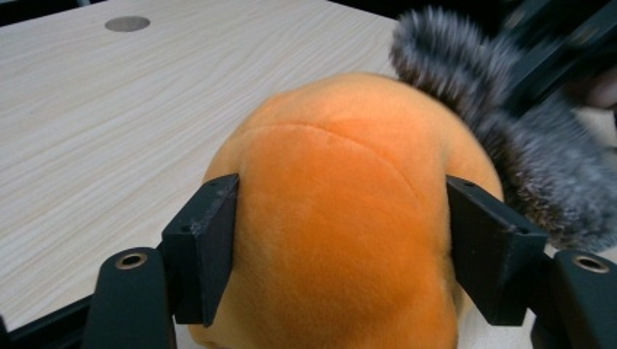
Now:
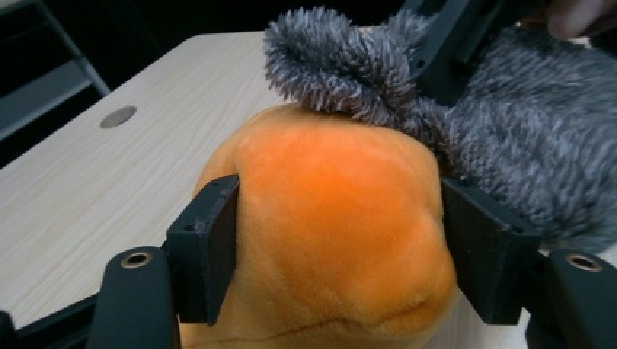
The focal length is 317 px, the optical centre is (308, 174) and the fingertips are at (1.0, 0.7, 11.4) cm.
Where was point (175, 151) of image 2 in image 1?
[193, 75]
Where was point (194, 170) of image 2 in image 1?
[213, 99]
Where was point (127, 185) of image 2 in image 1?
[133, 93]
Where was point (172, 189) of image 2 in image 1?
[187, 111]
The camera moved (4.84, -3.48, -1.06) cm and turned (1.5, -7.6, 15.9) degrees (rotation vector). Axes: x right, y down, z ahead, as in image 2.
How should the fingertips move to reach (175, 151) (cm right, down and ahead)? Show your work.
In image 1: (193, 75)
Lens distortion: small
Without the rotation = (193, 75) rotated by (-1.5, 7.6, -15.9) degrees = (219, 116)
Disparity in x = 219 − 175 = 44 px
Pixels from centre = 219 − 308 = -89 px
Depth = (focal length × move right − pixels from centre × move ahead) / disparity = (317 × 4.84 − (-89) × (-1.06)) / 44 = (1534.28 − 94.34) / 44 = 1439.94 / 44 = 32.7 cm
Right of the camera = (x − centre x) × depth / focal length = (175 − 308) × 32.7 / 317 = -13.7 cm
Down from the camera = (y − centre y) × depth / focal length = (151 − 174) × 32.7 / 317 = -2.4 cm
From the fingertips = (right, down, depth) − fingertips = (-13.7, -2.4, 32.7) − (1.0, 0.7, 11.4) = (-14.7, -3.1, 21.3) cm
Between the fingers? no
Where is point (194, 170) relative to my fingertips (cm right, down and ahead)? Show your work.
In image 1: (213, 99)
Lens distortion: small
Without the rotation = (213, 99) rotated by (-1.5, 7.6, -15.9) degrees = (242, 132)
Disparity in x = 242 − 194 = 48 px
Pixels from centre = 242 − 308 = -66 px
Depth = (focal length × move right − pixels from centre × move ahead) / disparity = (317 × 4.84 − (-66) × (-1.06)) / 48 = (1534.28 − 69.96) / 48 = 1464.32 / 48 = 30.5 cm
Right of the camera = (x − centre x) × depth / focal length = (194 − 308) × 30.5 / 317 = -11.0 cm
Down from the camera = (y − centre y) × depth / focal length = (170 − 174) × 30.5 / 317 = -0.4 cm
From the fingertips = (right, down, depth) − fingertips = (-11.0, -0.4, 30.5) − (1.0, 0.7, 11.4) = (-12.0, -1.1, 19.1) cm
Between the fingers? no
